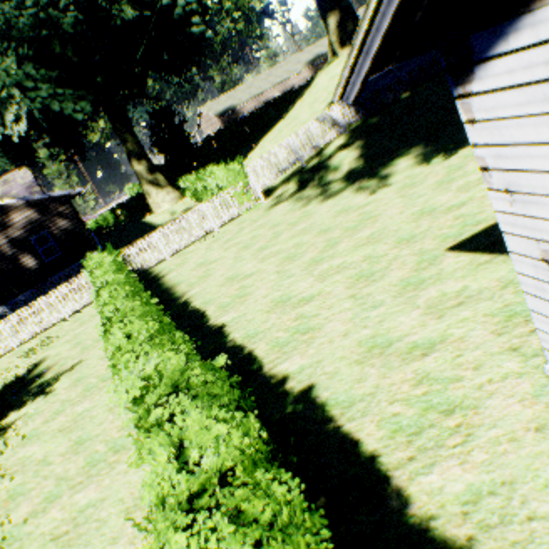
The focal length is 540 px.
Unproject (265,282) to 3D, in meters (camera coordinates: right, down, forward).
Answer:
(-0.30, 0.24, 13.93)

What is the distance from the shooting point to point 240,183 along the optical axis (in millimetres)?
24042

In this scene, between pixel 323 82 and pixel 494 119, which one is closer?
pixel 494 119

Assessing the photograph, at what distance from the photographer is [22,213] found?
29.4 metres

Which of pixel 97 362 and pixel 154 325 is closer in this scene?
pixel 154 325

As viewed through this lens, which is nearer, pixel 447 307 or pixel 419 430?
pixel 419 430

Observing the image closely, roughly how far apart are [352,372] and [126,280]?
7.79 m

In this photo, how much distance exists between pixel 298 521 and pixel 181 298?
13399mm

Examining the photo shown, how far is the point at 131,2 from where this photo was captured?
28.5 m

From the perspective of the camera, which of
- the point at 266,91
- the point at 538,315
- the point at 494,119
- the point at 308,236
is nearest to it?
the point at 494,119

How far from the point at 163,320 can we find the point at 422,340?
399cm

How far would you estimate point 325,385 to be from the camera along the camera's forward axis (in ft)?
26.1

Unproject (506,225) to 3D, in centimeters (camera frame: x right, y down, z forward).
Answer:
(221, -45, 553)

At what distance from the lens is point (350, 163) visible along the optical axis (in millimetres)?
22599

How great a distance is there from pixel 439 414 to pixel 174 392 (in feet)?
10.0

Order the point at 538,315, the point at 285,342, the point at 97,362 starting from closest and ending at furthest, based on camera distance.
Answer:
1. the point at 538,315
2. the point at 285,342
3. the point at 97,362

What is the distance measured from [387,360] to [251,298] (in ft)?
19.1

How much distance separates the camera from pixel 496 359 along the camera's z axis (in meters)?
6.80

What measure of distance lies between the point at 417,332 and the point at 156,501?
514 centimetres

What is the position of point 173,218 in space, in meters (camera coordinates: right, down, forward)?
(-7.14, -3.76, 36.88)

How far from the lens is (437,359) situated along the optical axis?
7.34 meters

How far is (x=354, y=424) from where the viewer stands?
268 inches

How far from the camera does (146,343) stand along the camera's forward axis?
800cm
